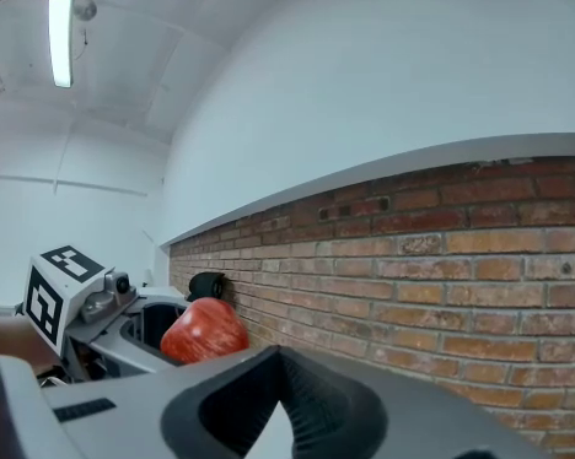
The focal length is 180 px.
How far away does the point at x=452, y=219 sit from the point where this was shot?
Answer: The depth is 34.2 cm.
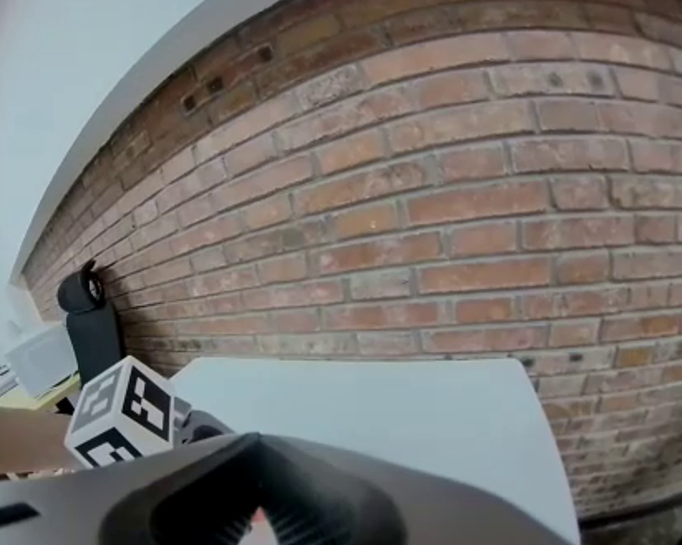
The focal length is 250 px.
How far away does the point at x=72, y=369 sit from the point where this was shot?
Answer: The depth is 61.8 cm.
